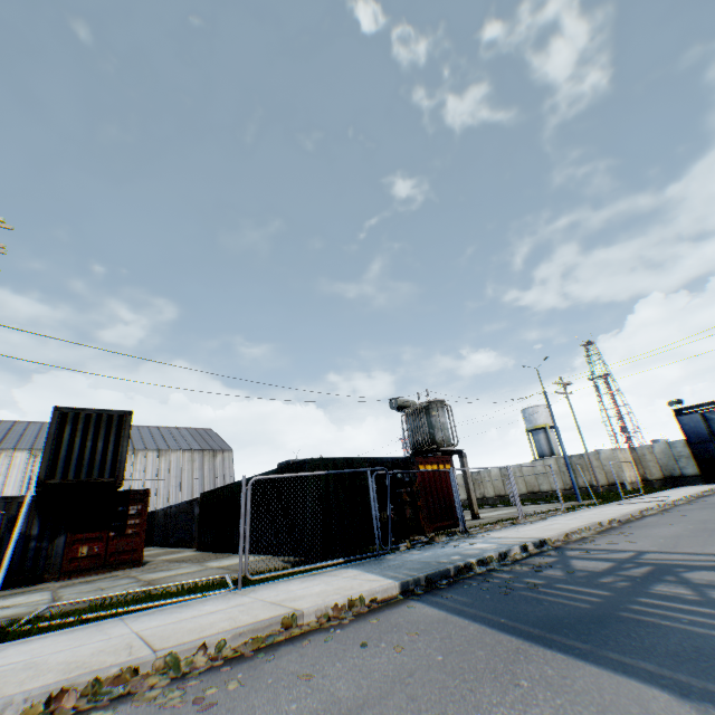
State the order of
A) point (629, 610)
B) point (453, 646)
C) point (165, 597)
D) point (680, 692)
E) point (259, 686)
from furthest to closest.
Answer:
point (165, 597) > point (629, 610) > point (453, 646) > point (259, 686) > point (680, 692)

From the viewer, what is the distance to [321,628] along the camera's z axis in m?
4.93

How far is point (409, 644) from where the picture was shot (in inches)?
159

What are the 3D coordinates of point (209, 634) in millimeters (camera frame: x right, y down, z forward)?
(-1888, 3526, 4559)

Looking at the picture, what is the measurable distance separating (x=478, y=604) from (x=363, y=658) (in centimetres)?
220

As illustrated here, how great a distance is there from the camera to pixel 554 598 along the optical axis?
16.6 ft

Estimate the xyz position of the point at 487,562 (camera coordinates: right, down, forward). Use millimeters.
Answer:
(2843, 4478, 7809)

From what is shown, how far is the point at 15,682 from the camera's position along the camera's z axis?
370 cm

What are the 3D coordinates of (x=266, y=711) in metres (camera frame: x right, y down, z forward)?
(-0.76, 2.95, 2.99)

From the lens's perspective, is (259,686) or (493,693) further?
(259,686)

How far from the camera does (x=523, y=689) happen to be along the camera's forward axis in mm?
2857

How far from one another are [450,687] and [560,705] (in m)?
0.84

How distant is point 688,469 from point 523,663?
121 feet

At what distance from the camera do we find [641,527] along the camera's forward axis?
10.8m

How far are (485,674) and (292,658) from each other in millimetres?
2129

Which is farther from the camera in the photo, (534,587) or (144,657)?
(534,587)

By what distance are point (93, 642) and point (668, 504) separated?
2166 centimetres

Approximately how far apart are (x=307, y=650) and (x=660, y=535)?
31.7ft

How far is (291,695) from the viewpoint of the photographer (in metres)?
3.20

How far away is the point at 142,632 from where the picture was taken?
496cm

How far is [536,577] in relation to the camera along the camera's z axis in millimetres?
6367

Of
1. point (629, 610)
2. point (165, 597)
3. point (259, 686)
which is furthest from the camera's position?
point (165, 597)

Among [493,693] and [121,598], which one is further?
[121,598]
